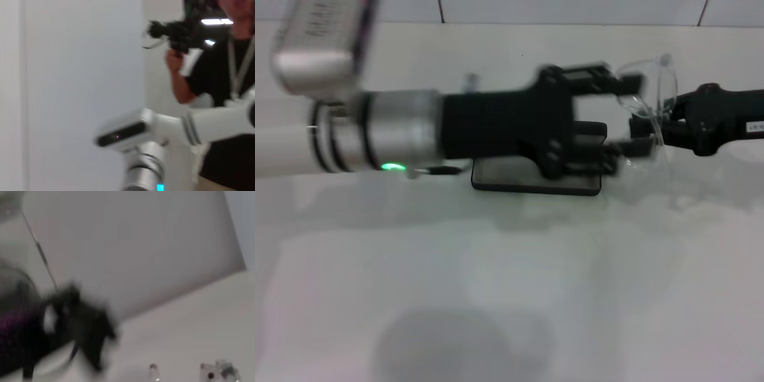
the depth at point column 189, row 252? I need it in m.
0.777 m
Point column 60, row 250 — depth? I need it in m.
0.716 m
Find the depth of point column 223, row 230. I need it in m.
0.781 m
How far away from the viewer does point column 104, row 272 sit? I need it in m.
0.745 m
